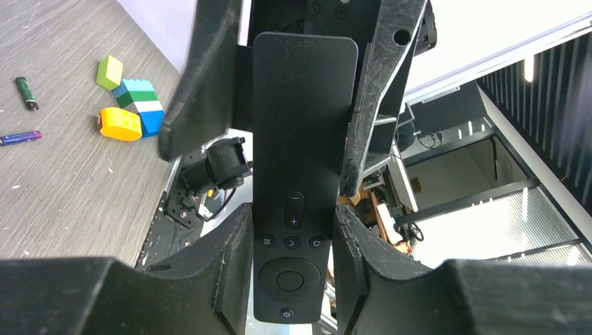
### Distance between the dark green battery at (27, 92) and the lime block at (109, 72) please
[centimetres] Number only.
13.3

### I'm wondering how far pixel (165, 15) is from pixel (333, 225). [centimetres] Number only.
70.3

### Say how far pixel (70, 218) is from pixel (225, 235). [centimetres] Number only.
39.3

